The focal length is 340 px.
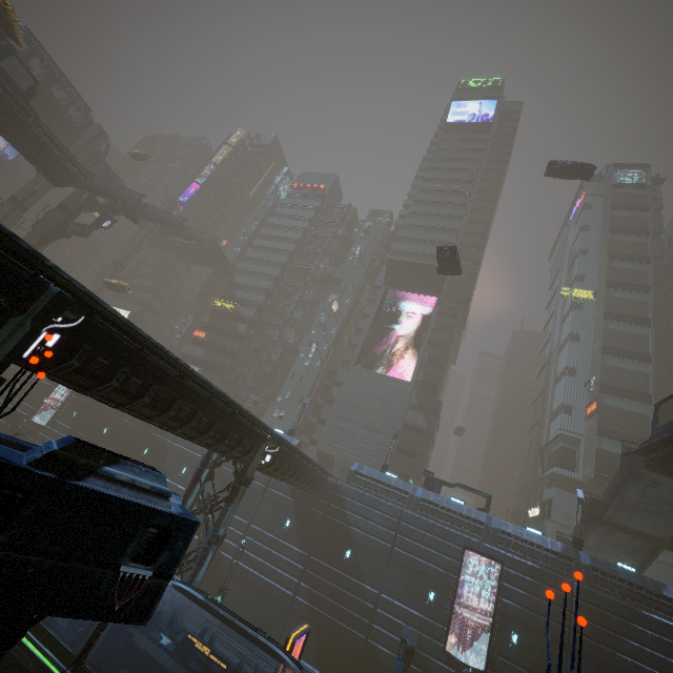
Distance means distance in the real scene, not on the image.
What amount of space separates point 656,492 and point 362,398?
28.7 m

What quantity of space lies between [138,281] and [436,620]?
73009 mm

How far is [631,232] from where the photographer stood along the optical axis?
55688 mm

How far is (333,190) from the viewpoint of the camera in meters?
70.1

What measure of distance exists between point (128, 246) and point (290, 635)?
6516 centimetres

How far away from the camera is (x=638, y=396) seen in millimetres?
43031

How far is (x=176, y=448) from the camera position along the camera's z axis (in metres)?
34.8

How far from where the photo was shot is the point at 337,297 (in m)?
57.0

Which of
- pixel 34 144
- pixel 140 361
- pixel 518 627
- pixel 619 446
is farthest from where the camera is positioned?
pixel 619 446

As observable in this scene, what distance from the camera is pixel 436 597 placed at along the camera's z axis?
79.9 ft

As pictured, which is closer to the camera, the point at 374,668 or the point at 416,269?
the point at 374,668

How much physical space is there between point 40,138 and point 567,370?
7017 centimetres

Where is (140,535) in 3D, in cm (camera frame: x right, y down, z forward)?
(-242, 246, 416)

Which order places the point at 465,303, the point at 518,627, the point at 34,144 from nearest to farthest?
the point at 518,627 < the point at 34,144 < the point at 465,303

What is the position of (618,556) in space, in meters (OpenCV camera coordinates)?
(24.45, 19.08, 29.14)

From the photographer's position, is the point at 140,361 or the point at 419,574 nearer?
the point at 140,361

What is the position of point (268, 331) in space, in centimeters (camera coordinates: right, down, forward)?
(-1135, -79, 5631)

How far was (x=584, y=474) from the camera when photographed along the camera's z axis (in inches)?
1651

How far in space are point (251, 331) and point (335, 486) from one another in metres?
31.3

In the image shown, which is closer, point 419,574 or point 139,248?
point 419,574

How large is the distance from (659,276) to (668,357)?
1463cm

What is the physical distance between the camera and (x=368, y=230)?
6300 cm

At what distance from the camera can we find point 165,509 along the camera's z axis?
4441 millimetres
